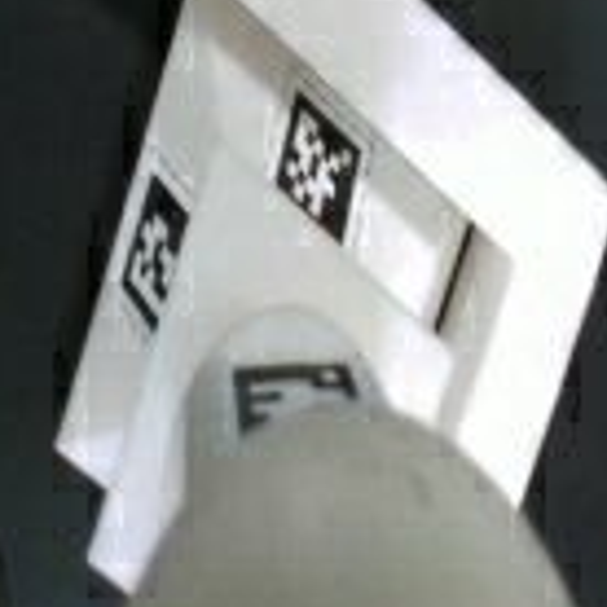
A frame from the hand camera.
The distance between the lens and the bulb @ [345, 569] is 7.4 centimeters.
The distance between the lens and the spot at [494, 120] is 17.3 centimeters.
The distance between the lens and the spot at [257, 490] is 7.9 centimeters.
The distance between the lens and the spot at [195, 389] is 12.0 centimeters.
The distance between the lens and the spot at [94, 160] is 19.2 centimeters.
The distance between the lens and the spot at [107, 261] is 19.6 centimeters.
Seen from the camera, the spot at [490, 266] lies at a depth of 18.5 centimeters.
